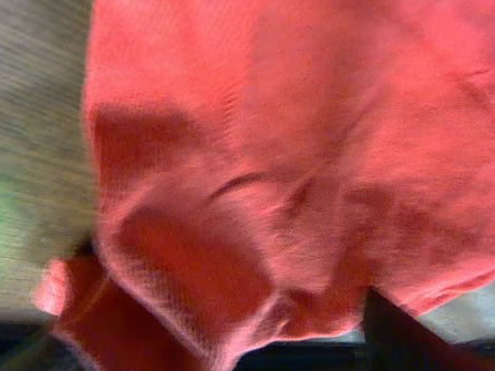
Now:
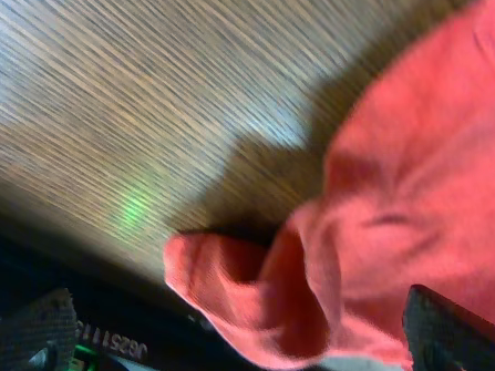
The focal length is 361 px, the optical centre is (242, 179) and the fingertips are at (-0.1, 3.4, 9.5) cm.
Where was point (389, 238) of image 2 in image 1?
[250, 203]
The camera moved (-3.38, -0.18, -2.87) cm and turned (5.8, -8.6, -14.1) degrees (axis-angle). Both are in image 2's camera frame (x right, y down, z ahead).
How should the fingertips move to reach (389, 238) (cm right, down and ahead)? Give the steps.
In image 1: (250, 203)
Lens distortion: small
With the camera's turn undone = (250, 203) rotated by (-5.8, 8.6, 14.1) degrees = (294, 248)
Shift in x = 294 - 389 = -95 px
Pixels from centre = 294 - 242 = 52 px
Depth = (focal length * move right - pixels from centre * move ahead) / shift = (361 * (-3.38) - 52 * (-2.87)) / (-95) = (-1220.18 - (-149.24)) / (-95) = -1070.94 / (-95) = 11.3 cm
Right of the camera = (x - centre x) * depth / focal length = (389 - 242) * 11.3 / 361 = 4.6 cm
Down from the camera = (y - centre y) * depth / focal length = (238 - 179) * 11.3 / 361 = 1.8 cm
From the fingertips = (right, down, depth) - fingertips = (4.6, 1.8, 11.3) - (-0.1, 3.4, 9.5) = (4.7, -1.6, 1.8) cm
If I closed now, would that point be between the fingertips? no
